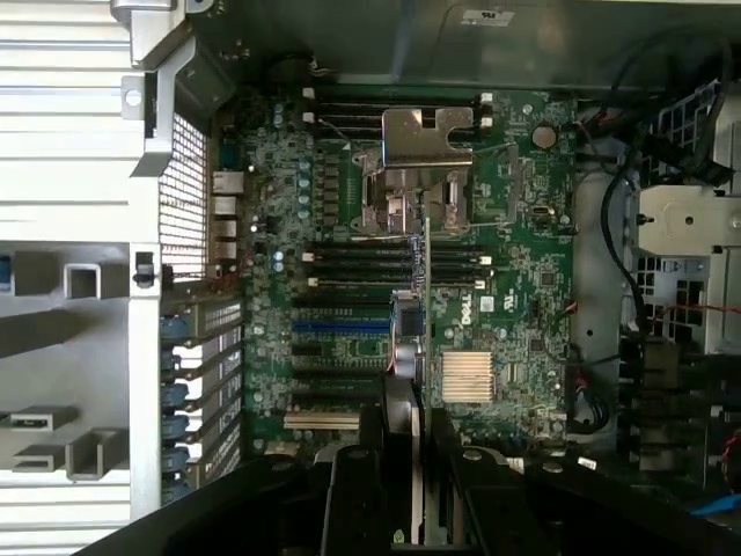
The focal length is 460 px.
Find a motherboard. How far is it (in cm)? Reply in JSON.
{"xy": [340, 286], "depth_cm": 39.2}
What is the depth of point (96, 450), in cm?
39.5
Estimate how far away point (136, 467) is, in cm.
24.4
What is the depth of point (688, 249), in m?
0.311
